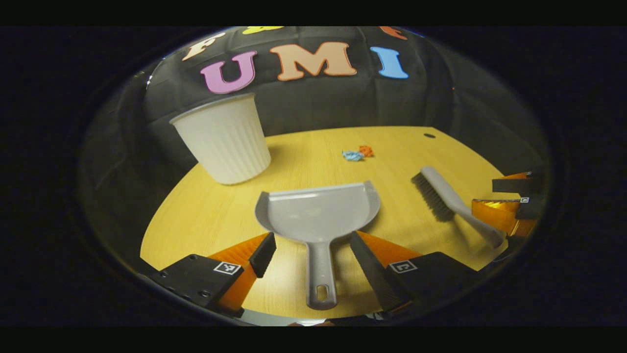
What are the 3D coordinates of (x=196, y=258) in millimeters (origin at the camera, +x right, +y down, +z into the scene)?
(-81, 62, 74)

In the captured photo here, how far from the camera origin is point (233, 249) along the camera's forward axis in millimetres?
105

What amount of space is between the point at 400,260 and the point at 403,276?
2.4 cm

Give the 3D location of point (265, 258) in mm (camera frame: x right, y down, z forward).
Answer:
(-41, 77, 116)

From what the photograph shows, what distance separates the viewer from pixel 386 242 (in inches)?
4.44

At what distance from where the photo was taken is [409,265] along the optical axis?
0.226ft

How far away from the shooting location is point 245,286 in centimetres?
7.4

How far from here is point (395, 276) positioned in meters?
0.062

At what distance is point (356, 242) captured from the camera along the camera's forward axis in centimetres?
13.2

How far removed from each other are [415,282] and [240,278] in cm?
10.1

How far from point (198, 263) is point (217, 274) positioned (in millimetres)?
22

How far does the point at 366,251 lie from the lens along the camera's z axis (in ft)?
0.351

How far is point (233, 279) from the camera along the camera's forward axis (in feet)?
0.208

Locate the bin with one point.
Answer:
(223,139)

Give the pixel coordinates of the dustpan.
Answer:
(318, 213)
